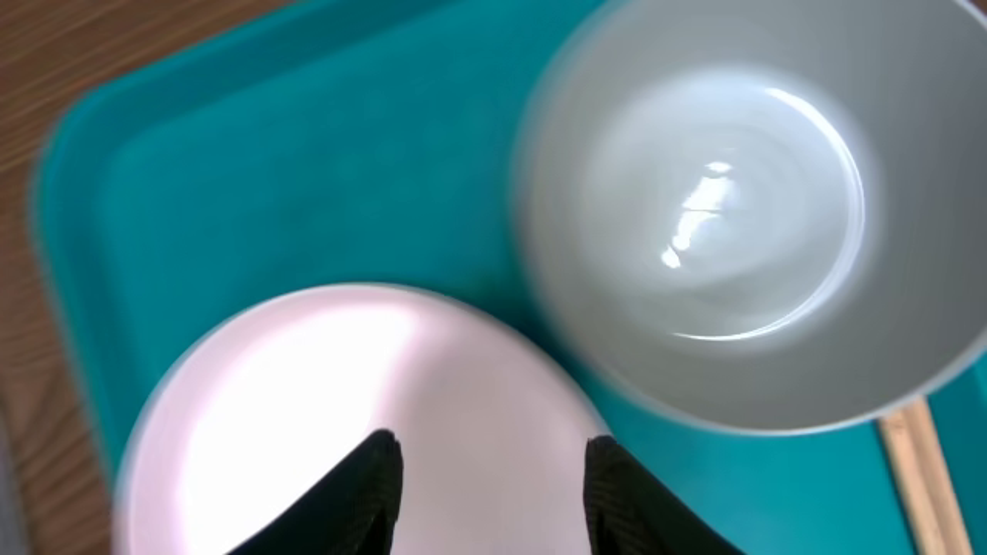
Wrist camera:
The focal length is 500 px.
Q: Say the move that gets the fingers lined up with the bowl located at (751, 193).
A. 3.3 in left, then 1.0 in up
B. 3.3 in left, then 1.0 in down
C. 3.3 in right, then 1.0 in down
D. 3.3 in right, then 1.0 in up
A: D
